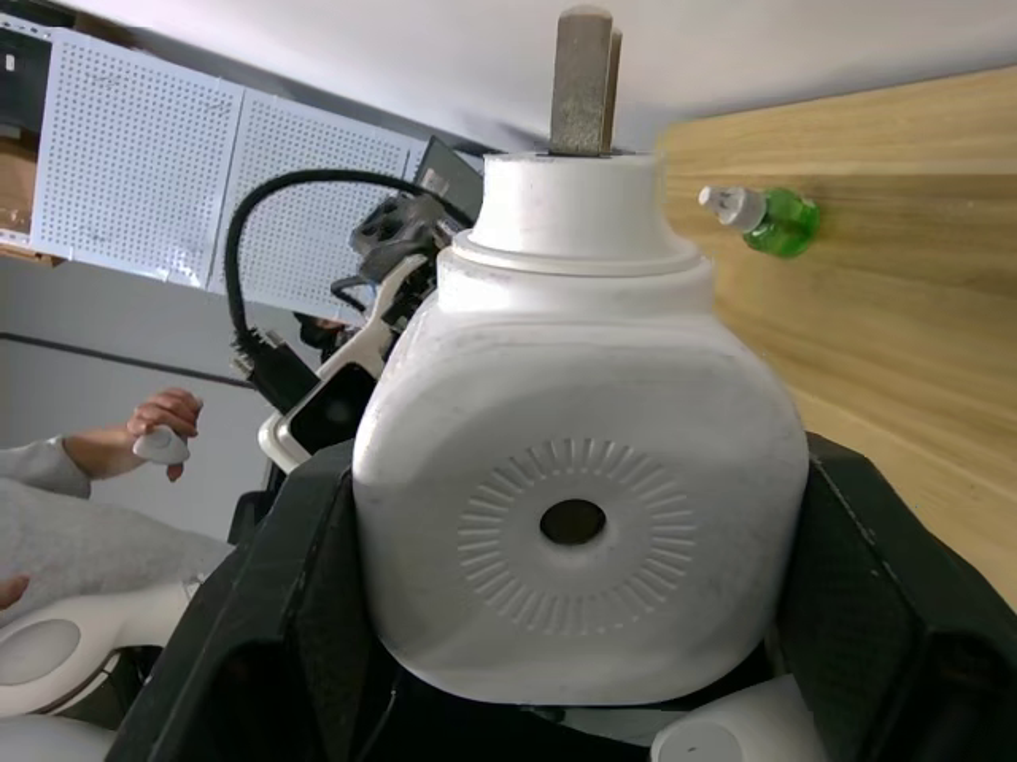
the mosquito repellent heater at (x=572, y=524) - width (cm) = 5.3
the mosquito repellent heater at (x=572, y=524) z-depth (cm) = 7.9
